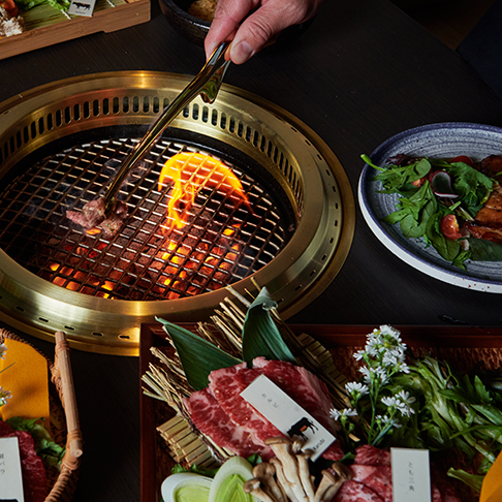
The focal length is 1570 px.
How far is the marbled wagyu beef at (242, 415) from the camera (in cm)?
102.1
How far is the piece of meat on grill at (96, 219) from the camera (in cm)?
122.7
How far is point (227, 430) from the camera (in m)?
1.016
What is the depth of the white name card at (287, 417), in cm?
100.3
